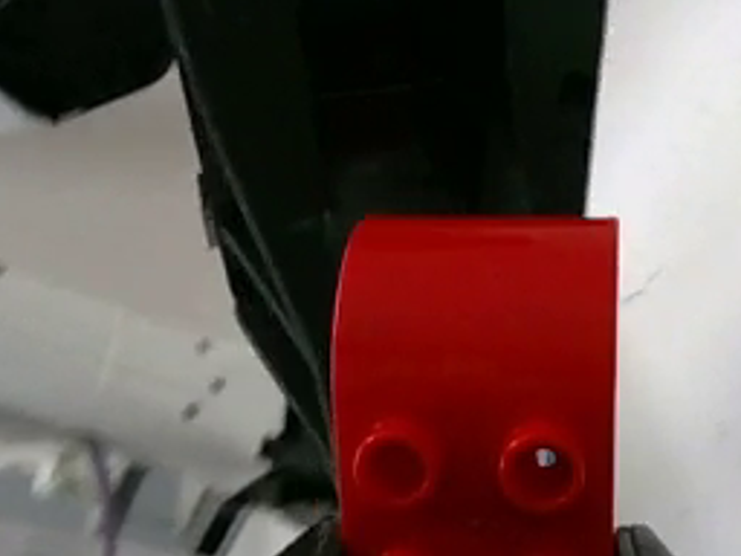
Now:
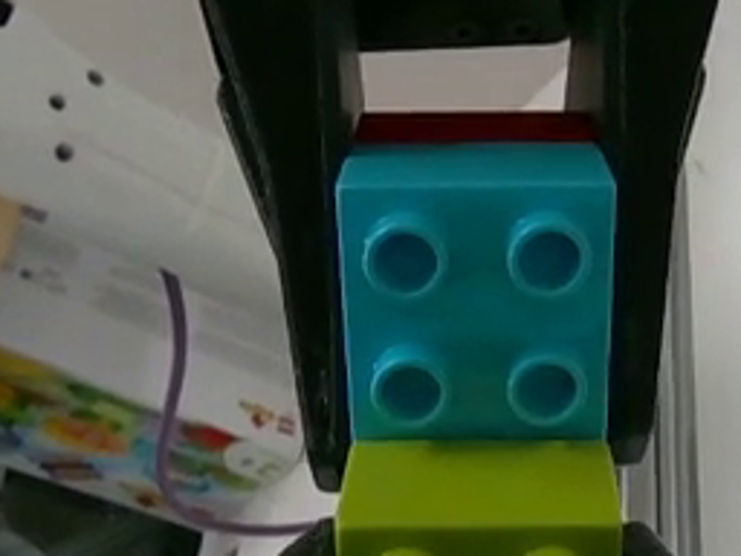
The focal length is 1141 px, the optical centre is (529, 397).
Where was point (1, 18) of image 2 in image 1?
out of view
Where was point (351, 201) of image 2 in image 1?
moved
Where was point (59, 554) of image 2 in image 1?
out of view
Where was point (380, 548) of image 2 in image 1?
moved
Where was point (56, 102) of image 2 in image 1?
out of view
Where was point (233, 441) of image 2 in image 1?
out of view
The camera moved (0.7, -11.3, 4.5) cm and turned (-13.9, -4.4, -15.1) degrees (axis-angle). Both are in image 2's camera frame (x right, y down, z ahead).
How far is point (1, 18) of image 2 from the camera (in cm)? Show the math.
Match in image 1: out of view, so can't triangulate
Depth ≈ 42.5 cm
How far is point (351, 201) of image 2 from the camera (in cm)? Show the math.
Match in image 1: it moved, so can't triangulate
Depth ≈ 12.8 cm
